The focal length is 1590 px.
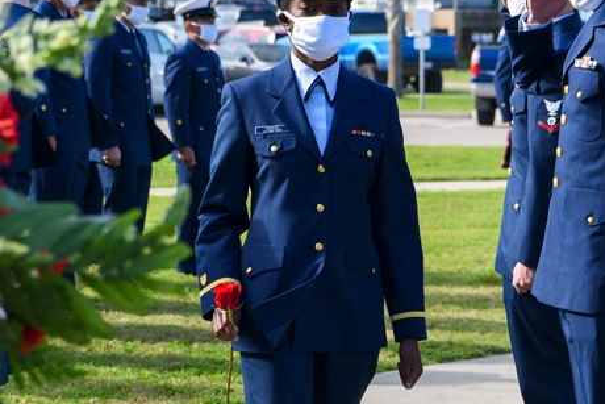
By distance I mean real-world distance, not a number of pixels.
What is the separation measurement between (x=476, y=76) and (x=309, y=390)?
23.9 meters

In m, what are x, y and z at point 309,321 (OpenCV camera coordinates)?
(0.02, 0.34, 4.48)

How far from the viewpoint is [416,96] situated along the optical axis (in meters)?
37.9

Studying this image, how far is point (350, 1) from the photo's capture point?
16.6 feet

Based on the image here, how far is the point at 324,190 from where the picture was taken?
15.1 feet

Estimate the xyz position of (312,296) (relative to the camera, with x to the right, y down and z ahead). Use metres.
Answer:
(0.03, 0.27, 4.51)

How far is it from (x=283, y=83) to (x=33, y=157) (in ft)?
12.1

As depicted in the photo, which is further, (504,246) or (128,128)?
(128,128)

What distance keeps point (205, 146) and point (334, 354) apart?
733 cm

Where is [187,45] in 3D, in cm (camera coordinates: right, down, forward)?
(-86, -117, 1199)

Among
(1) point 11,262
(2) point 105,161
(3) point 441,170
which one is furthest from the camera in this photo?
(3) point 441,170

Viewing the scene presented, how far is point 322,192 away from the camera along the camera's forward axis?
461cm

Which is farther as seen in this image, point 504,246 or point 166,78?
point 166,78

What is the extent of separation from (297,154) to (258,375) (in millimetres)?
646

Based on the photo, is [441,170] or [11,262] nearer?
[11,262]

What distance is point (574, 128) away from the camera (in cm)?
486

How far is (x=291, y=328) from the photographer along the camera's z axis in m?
4.49

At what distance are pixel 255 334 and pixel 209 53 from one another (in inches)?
311

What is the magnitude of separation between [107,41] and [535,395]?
6113 mm

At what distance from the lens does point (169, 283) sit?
2409 mm

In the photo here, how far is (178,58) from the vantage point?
11844 mm

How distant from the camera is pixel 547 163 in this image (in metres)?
5.36

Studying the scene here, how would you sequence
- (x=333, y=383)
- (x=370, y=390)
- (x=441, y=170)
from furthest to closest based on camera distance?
1. (x=441, y=170)
2. (x=370, y=390)
3. (x=333, y=383)
